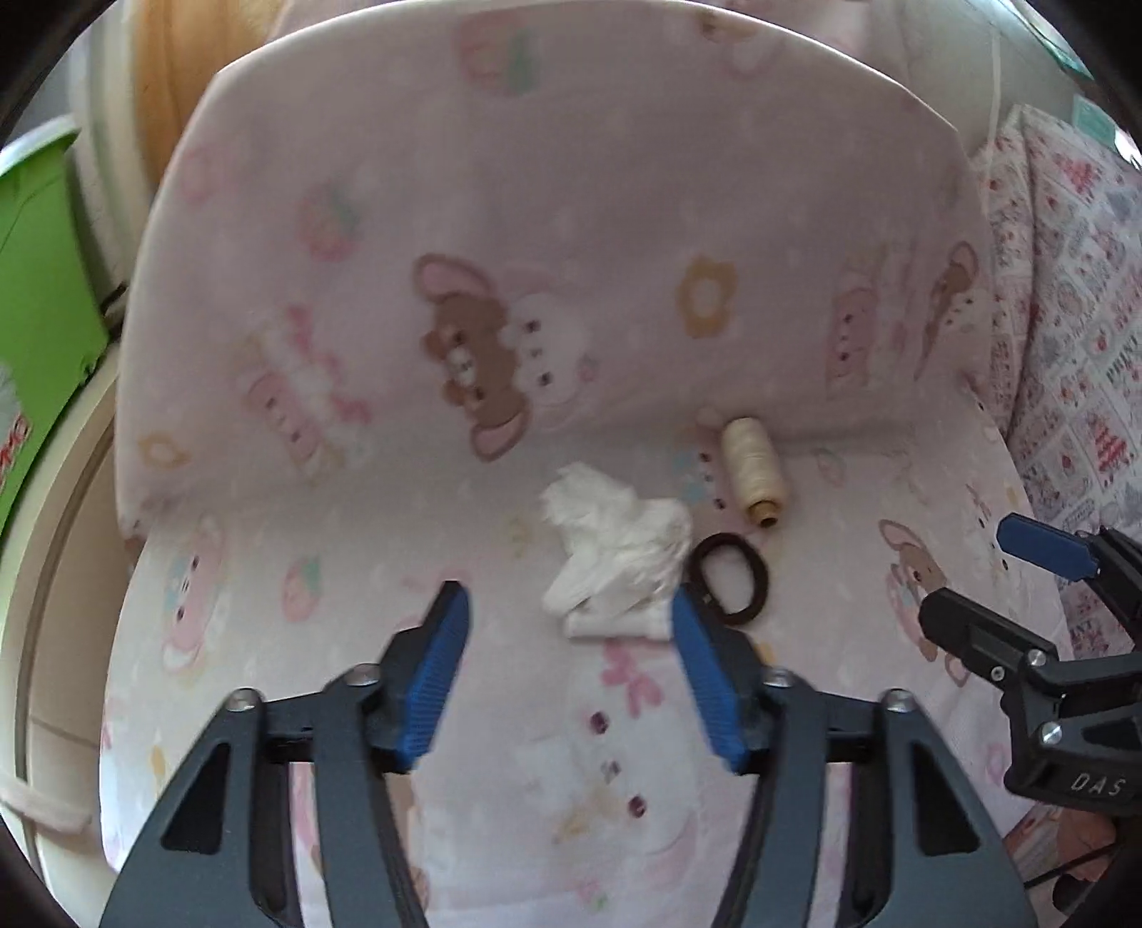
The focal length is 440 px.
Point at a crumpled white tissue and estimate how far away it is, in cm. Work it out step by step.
Position in the image: (613, 550)
Edge pixels: (564, 550), (687, 553)
Span in the image = √((687 - 564)² + (553 - 550)²) = 123 px
Real span ≈ 4.7 cm
Depth = focal length × real span / span in the image = 440 × 4.7 / 123 = 16.8 cm
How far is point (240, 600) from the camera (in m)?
0.15
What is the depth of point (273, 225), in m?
0.11
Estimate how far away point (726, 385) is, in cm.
18.4
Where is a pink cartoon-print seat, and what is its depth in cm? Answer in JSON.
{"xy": [499, 749], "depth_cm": 12.7}
